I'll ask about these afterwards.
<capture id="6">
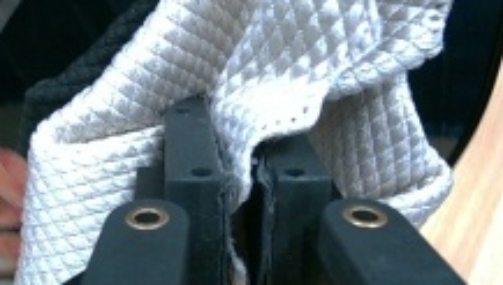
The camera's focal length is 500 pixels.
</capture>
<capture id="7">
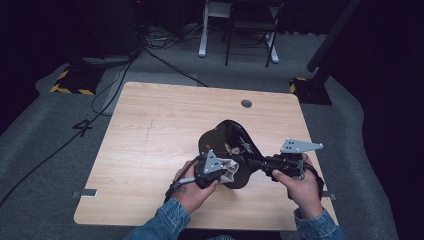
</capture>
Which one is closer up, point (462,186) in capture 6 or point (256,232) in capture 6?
Point (256,232) in capture 6, by the look of it.
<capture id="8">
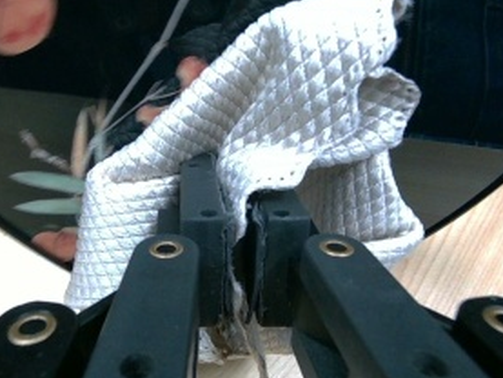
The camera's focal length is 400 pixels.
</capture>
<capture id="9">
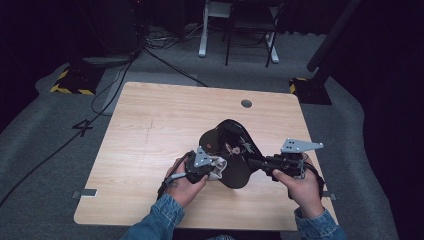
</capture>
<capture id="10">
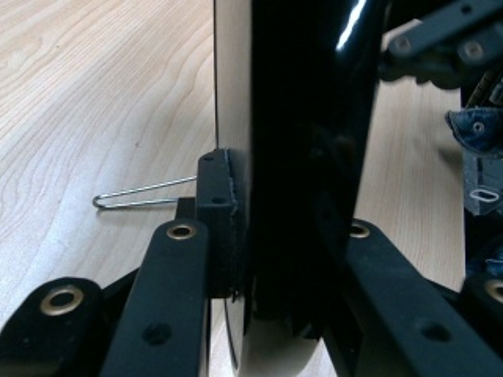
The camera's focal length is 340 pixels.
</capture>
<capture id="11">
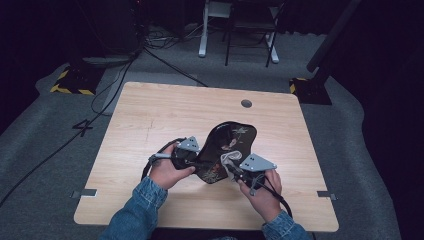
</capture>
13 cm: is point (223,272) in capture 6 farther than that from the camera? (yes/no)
No
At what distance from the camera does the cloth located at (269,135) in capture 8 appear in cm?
It's 9.4 cm away.
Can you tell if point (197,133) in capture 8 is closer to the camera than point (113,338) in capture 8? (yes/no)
No
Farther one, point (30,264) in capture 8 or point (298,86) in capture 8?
Point (30,264) in capture 8 lies farther out.
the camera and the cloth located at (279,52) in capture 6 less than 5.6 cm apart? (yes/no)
No
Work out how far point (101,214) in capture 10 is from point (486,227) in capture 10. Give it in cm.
It comes to 34.7 cm.
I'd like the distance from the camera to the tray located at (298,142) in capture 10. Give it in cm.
About 5.2 cm from the camera.
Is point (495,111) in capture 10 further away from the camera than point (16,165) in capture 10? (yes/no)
Yes
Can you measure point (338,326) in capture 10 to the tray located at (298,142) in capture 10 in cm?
Straight line: 4.2 cm.
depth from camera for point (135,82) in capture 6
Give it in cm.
I'd estimate 9.8 cm.
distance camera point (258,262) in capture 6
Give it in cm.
It's about 8.7 cm away.
